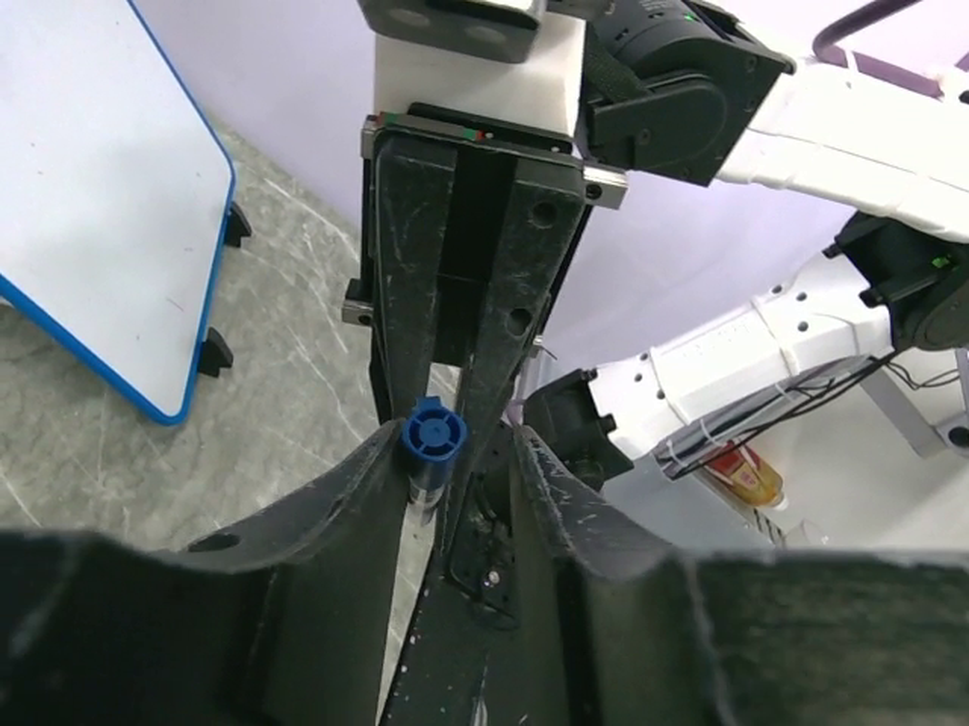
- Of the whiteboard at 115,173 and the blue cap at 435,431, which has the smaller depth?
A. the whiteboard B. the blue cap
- B
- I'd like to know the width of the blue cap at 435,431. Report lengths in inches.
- 0.5 in
